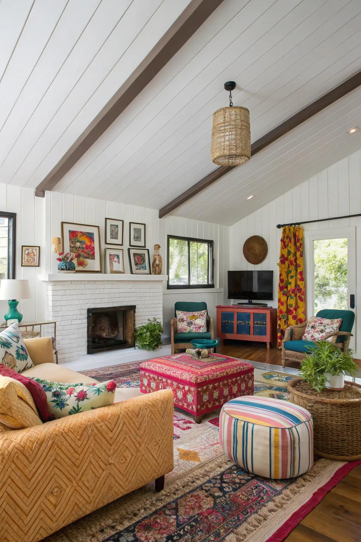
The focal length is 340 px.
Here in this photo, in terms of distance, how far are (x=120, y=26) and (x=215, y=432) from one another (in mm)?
3255

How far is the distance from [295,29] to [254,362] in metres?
4.07

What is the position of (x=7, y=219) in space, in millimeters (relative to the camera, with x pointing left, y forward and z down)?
(2214, 4375, -655)

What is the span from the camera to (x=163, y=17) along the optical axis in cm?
257

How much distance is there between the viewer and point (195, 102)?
11.9 feet

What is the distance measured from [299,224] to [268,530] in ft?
17.0

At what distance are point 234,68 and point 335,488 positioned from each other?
349 centimetres

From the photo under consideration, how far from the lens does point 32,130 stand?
355cm

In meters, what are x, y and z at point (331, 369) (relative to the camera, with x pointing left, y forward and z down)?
(-1.08, 2.45, 0.70)

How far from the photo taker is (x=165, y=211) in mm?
5738

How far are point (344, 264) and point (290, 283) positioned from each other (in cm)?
93

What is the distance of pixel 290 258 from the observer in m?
6.03

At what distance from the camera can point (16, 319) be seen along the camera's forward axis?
4.05m

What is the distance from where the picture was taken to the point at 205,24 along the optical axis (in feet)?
9.30

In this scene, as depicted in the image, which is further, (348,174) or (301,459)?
(348,174)

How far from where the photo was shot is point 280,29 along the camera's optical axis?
2984 mm

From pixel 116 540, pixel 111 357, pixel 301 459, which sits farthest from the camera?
pixel 111 357

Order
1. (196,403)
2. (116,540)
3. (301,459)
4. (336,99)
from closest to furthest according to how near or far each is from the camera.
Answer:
1. (116,540)
2. (301,459)
3. (196,403)
4. (336,99)

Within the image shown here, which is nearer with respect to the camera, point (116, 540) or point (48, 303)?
point (116, 540)

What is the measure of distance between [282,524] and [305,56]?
381 centimetres

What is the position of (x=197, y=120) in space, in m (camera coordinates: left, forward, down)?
(-0.20, 3.91, -1.72)

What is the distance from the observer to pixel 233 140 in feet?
10.1

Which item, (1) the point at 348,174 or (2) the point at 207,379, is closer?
(2) the point at 207,379
